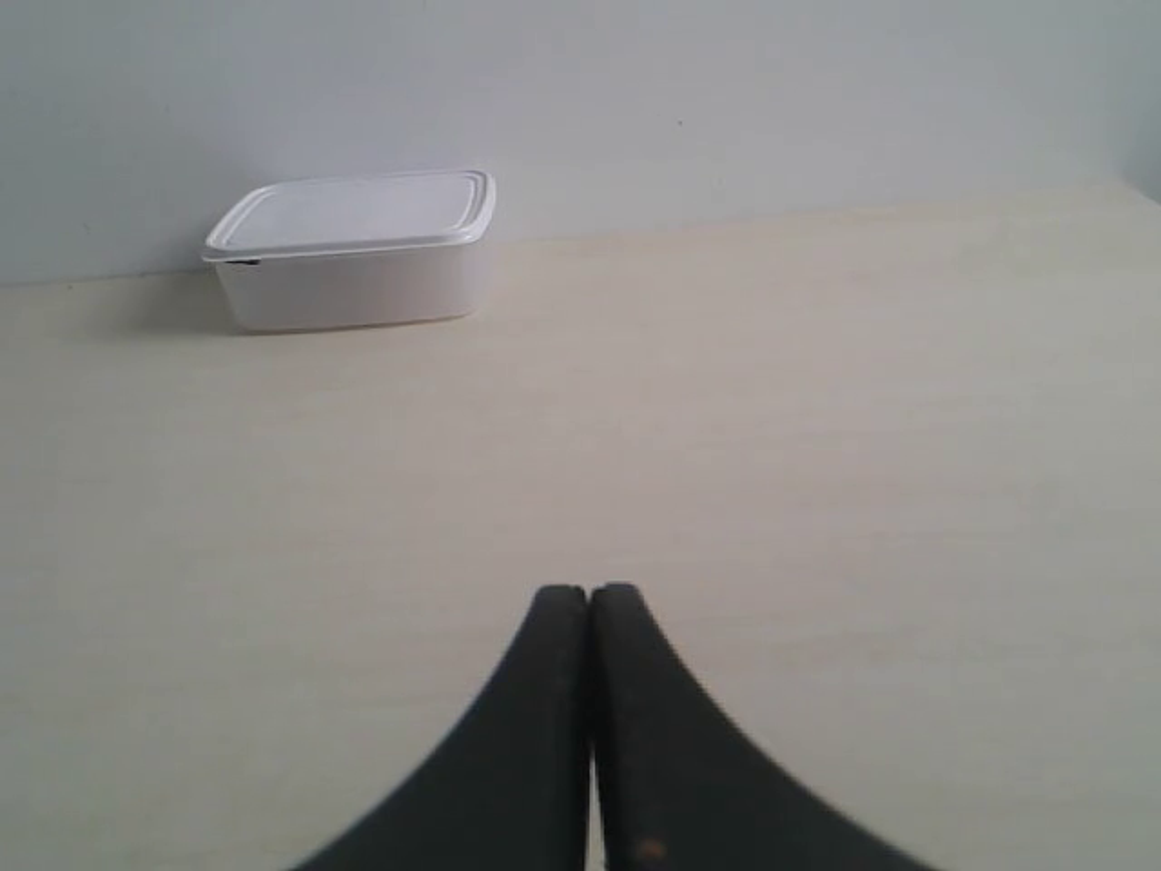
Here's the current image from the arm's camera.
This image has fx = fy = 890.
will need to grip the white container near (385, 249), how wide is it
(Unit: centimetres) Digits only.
17.7
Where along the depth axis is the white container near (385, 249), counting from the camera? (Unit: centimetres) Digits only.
57.9
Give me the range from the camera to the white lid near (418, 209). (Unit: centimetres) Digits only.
62.1
